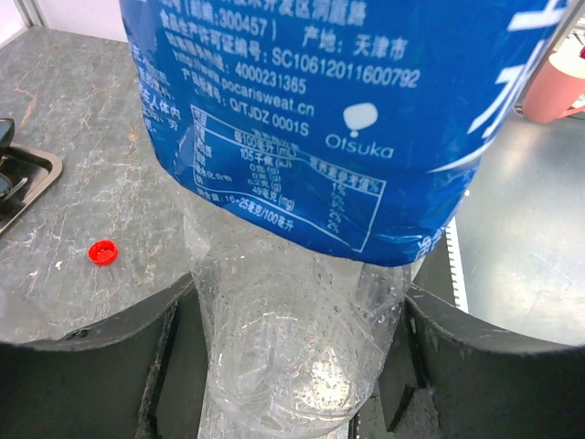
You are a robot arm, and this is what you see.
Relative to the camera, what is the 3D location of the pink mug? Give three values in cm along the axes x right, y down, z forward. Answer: (45.9, -23.7, 62.5)
